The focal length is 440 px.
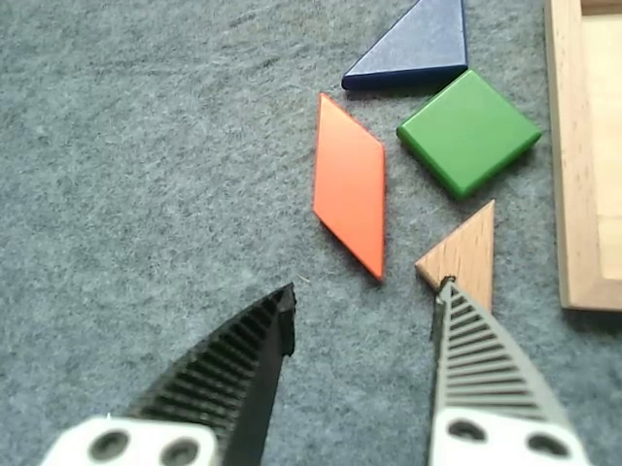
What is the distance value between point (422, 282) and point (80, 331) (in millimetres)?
136

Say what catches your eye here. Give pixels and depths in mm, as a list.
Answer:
- orange parallelogram [350, 179]: 159 mm
- green square [468, 131]: 155 mm
- wooden triangle [466, 260]: 146 mm

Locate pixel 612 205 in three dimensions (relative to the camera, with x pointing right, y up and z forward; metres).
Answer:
(0.100, 0.009, 0.146)

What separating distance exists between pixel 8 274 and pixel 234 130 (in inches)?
4.62

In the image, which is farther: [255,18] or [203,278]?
[255,18]

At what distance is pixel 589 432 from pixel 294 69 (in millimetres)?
168

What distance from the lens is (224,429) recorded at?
0.260 feet

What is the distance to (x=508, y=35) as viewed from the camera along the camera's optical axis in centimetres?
17.0

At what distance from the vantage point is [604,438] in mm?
134

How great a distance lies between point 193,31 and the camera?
0.660 feet

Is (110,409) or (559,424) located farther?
(110,409)

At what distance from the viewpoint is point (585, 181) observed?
144 mm

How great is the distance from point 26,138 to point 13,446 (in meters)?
0.135

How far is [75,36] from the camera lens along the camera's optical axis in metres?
0.216

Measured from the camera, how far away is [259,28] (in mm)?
194

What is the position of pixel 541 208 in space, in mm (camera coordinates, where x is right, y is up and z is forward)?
(80, 9, 153)

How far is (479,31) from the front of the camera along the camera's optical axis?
173 mm

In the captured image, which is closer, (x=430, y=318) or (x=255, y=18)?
(x=430, y=318)
